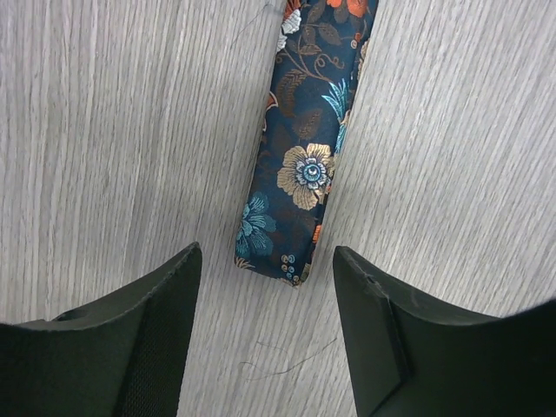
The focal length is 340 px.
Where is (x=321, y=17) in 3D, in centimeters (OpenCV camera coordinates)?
(1.6, -7.0, 12.3)

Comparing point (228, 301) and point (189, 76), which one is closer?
point (189, 76)

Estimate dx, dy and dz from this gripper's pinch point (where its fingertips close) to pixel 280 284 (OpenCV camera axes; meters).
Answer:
(0.004, 0.019, 0.020)

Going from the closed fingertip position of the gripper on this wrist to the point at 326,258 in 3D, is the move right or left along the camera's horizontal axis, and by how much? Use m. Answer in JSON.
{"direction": "right", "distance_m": 0.026}

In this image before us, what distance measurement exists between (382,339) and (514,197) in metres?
0.112

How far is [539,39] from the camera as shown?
0.449 ft

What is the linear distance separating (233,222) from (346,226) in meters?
0.053

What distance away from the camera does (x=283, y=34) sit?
0.128 m

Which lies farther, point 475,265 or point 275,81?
point 475,265

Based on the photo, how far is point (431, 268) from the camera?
0.536 ft

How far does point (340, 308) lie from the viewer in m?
0.135

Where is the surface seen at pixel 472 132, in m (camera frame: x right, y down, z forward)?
(0.084, -0.034, 0.147)

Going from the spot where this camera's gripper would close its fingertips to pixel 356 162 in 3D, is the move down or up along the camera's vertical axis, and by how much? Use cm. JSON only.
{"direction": "up", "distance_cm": 4.0}

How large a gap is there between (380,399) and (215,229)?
103mm

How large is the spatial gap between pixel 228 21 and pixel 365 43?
5.7cm

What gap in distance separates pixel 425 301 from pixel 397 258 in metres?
0.081

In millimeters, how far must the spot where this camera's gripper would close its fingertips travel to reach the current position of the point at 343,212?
39

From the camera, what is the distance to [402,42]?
140 millimetres

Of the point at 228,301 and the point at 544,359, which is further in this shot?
the point at 228,301

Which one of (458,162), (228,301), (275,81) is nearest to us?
(275,81)

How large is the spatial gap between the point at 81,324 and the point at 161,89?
0.374ft

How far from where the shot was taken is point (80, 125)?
15.5cm

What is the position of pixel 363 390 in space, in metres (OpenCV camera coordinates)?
(0.026, 0.055, 0.104)

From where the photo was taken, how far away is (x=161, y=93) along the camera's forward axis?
15.0 cm

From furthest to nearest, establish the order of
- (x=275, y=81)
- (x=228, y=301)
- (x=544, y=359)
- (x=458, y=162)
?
(x=228, y=301) → (x=458, y=162) → (x=275, y=81) → (x=544, y=359)

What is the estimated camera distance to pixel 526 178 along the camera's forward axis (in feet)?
0.495

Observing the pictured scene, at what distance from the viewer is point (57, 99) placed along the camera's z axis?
0.153m
